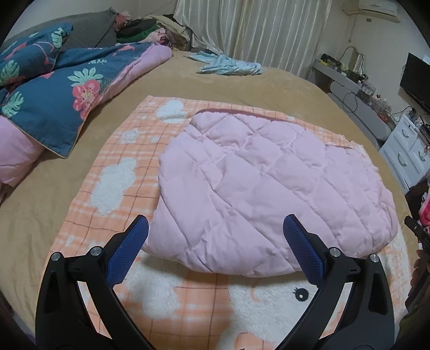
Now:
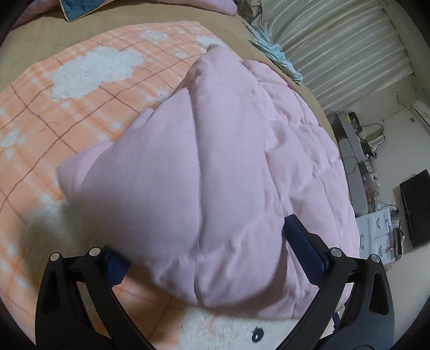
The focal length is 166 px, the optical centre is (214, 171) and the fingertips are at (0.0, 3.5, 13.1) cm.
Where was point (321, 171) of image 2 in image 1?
[271, 166]
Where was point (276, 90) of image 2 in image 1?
[219, 129]
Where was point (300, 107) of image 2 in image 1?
[244, 124]
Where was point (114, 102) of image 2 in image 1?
[138, 199]
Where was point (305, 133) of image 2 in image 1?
[249, 147]
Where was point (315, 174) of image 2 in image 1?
[263, 173]
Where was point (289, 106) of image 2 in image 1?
[233, 133]
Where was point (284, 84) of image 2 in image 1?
[225, 116]
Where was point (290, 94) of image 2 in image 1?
[232, 121]
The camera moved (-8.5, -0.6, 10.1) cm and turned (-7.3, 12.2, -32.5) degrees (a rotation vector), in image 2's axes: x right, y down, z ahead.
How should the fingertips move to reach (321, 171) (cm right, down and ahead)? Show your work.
Match in image 1: (271, 166)
Lens distortion: too large to triangulate
Depth by eye ~ 14.1 cm
Right of the camera ~ 10.7 cm
Down from the camera ~ 0.0 cm
Offset = (right, down, depth) - fingertips = (10.7, 0.0, 14.1) - (0.0, 3.5, 13.1) = (10.7, -3.5, 1.0) cm
Between the fingers? no
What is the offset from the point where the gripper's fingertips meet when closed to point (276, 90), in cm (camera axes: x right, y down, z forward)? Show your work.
Match in image 1: (219, 129)
Lens distortion: too large to triangulate
Depth by eye ~ 19.4 cm
Right of the camera ~ 8.3 cm
Down from the camera ~ -10.9 cm
Offset = (right, down, depth) - fingertips = (8.3, -10.9, 19.4) - (0.0, 3.5, 13.1) = (8.3, -14.4, 6.3) cm
Between the fingers? no
